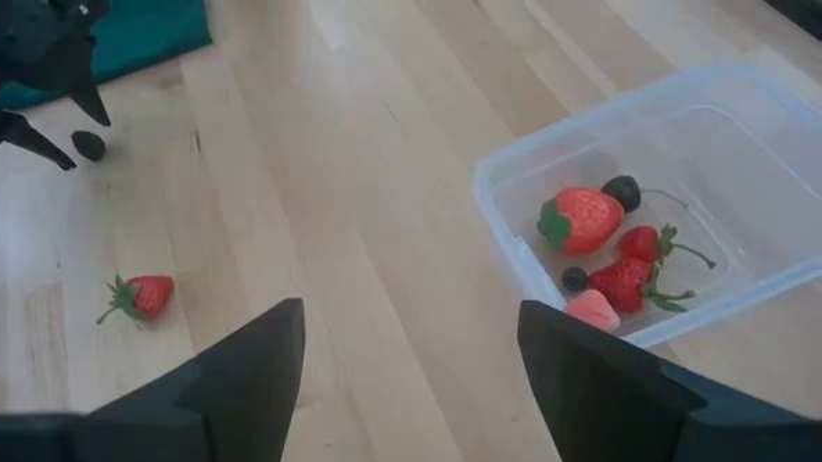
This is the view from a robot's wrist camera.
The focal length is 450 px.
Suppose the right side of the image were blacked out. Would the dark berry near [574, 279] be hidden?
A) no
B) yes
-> B
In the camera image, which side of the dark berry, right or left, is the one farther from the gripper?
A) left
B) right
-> B
